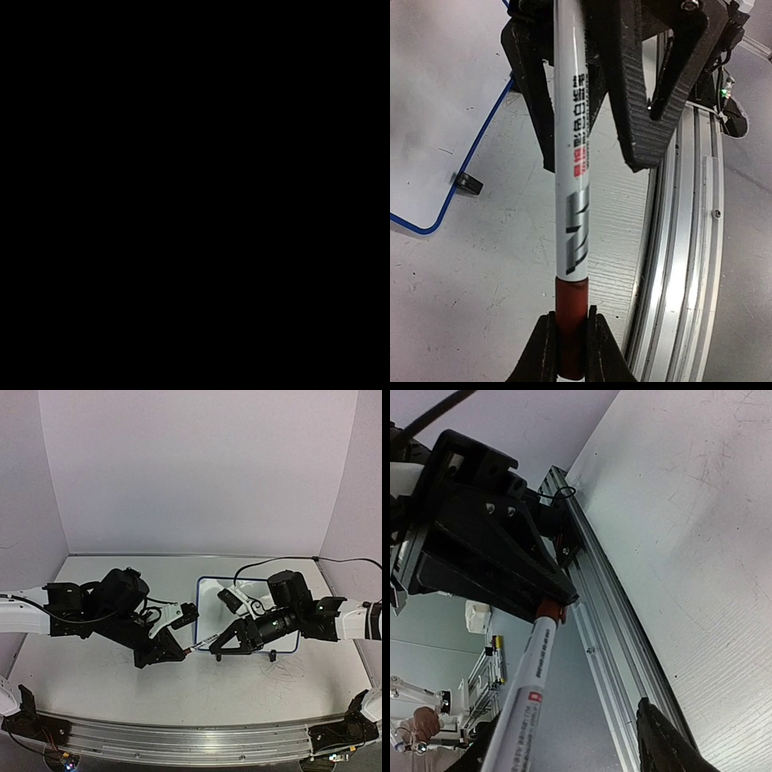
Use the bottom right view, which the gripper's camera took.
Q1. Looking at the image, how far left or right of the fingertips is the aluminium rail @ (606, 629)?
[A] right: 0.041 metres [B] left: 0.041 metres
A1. [A]

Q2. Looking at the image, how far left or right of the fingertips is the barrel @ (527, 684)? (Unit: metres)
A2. Left: 0.017 metres.

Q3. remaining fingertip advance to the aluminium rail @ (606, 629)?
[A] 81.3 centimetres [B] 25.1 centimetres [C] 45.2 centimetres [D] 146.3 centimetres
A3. [B]

